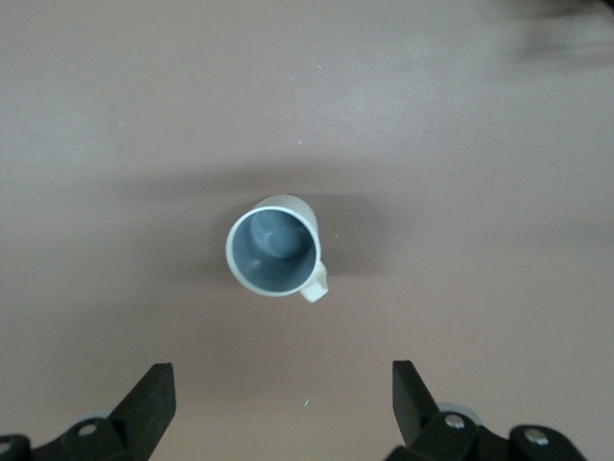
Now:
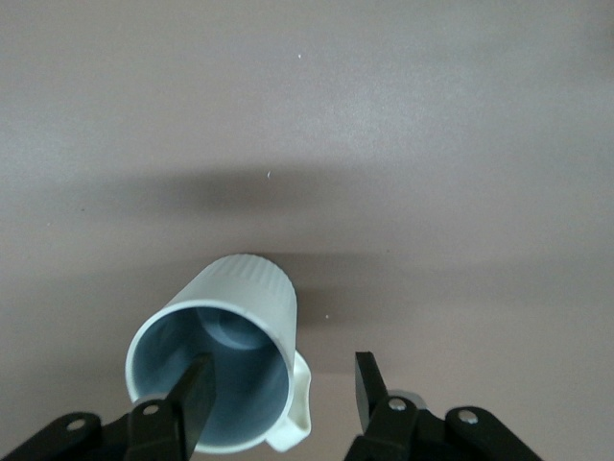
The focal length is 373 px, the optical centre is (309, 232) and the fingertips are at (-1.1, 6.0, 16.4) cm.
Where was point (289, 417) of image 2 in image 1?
[314, 279]
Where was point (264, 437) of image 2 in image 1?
[299, 289]
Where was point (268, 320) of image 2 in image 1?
[307, 219]
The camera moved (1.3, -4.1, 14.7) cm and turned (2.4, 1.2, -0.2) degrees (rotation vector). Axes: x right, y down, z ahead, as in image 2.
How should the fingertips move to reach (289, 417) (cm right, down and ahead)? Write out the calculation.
In image 1: (314, 279)
Lens distortion: small
With the camera's turn undone = (314, 279) rotated by (-2.4, -1.2, 0.2) degrees = (306, 295)
Shift in y = 295 - 417 = -122 px
Pixels from centre = 295 - 232 = 63 px
Depth = (focal length × move down - pixels from centre × move ahead) / shift = (373 × (-4.1) - 63 × 14.7) / (-122) = (-1529.3 - 926.1) / (-122) = -2455.4 / (-122) = 20.1 cm
Right of the camera = (x - centre x) × depth / focal length = (289 - 309) × 20.1 / 373 = -1.1 cm
Down from the camera = (y - centre y) × depth / focal length = (417 - 232) × 20.1 / 373 = 10.0 cm
From the fingertips = (right, down, depth) - fingertips = (-1.1, 10.0, 20.1) - (-1.1, 6.0, 16.4) = (0.0, 4.0, 3.7) cm
Between the fingers? no
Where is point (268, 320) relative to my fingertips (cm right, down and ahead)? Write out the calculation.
In image 1: (307, 219)
Lens distortion: small
With the camera's turn undone = (307, 219) rotated by (-2.4, -1.2, 0.2) degrees = (299, 235)
Shift in y = 235 - 320 = -85 px
Pixels from centre = 235 - 232 = 3 px
Depth = (focal length × move down - pixels from centre × move ahead) / shift = (373 × (-4.1) - 3 × 14.7) / (-85) = (-1529.3 - 44.1) / (-85) = -1573.4 / (-85) = 18.5 cm
Right of the camera = (x - centre x) × depth / focal length = (268 - 309) × 18.5 / 373 = -2.0 cm
Down from the camera = (y - centre y) × depth / focal length = (320 - 232) × 18.5 / 373 = 4.4 cm
From the fingertips = (right, down, depth) - fingertips = (-2.0, 4.4, 18.5) - (-1.1, 6.0, 16.4) = (-0.9, -1.6, 2.1) cm
Between the fingers? no
